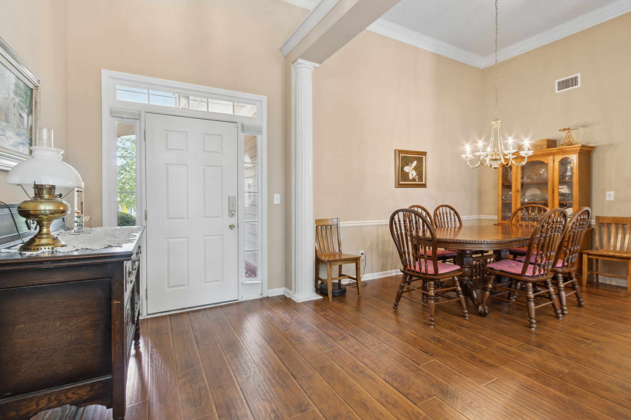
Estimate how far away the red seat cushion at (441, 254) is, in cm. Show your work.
Edges: (425, 253), (456, 255)
Real size ≈ 37.8 cm
Size in the image = √((456 − 425)² + (255 − 253)²) = 31 px
Focal length ≈ 310 px
Distance = focal length × real size / size in the image = 310 × 37.8 / 31 = 378.0 cm
